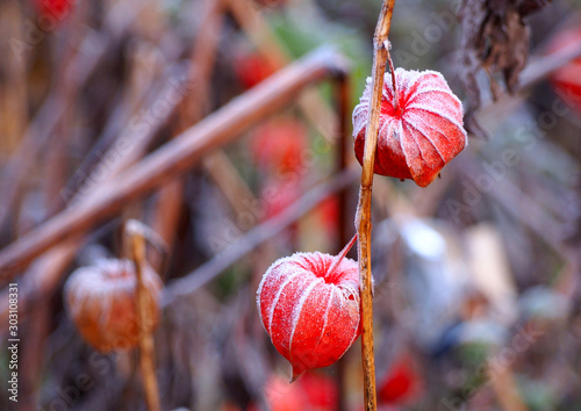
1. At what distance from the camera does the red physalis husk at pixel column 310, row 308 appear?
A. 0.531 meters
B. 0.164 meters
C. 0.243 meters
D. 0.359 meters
D.
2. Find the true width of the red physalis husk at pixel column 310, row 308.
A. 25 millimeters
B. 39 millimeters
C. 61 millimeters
B.
